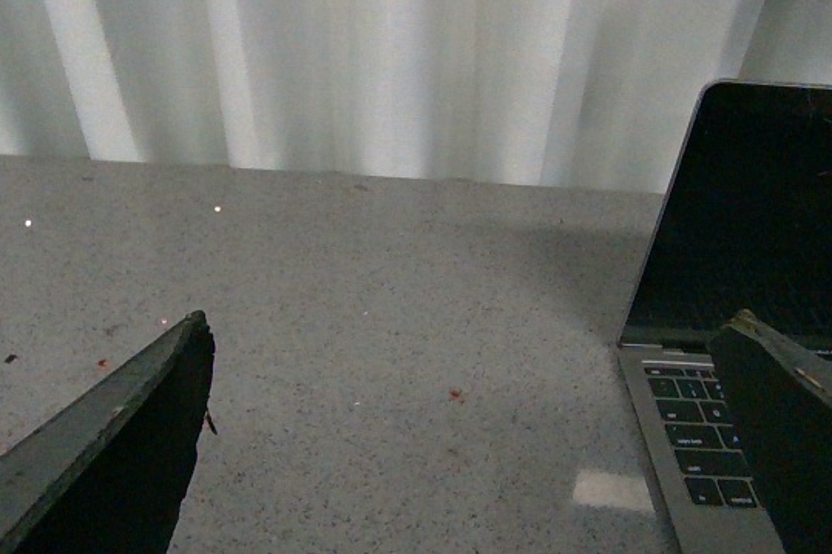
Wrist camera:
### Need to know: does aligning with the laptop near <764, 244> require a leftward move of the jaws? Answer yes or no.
No

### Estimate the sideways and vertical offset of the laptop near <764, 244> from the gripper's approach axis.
Right by 210 mm / down by 139 mm

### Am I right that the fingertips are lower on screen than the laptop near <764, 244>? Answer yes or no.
Yes

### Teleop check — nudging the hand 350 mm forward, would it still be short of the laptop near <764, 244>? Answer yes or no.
No

